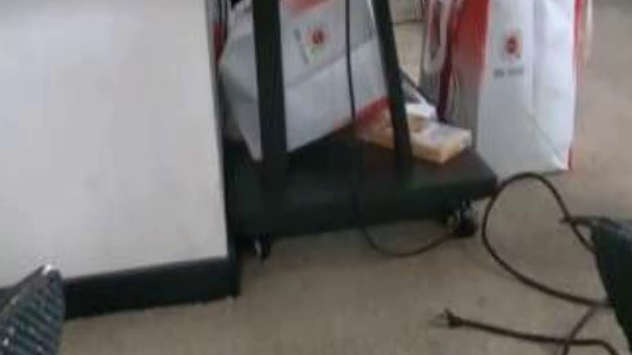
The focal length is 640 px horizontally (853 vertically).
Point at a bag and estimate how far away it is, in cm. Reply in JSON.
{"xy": [509, 12], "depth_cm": 105.6}
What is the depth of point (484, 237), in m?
0.988
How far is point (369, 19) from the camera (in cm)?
97.7
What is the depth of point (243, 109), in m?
1.055
